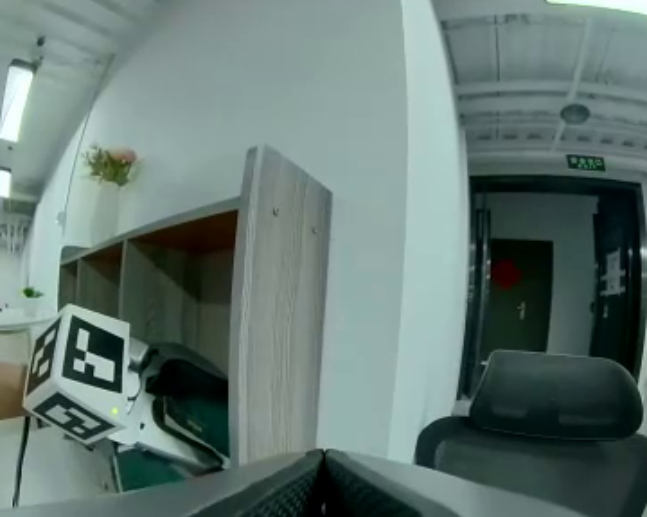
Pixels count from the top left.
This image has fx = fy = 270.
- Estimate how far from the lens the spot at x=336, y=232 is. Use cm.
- 33.9 centimetres
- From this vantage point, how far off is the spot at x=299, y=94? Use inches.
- 16.5 inches
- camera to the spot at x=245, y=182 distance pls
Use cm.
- 22.9 centimetres
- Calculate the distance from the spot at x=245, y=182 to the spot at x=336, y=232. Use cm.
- 14.1 centimetres
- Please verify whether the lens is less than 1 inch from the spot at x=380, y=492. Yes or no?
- No
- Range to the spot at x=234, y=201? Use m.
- 0.241 metres
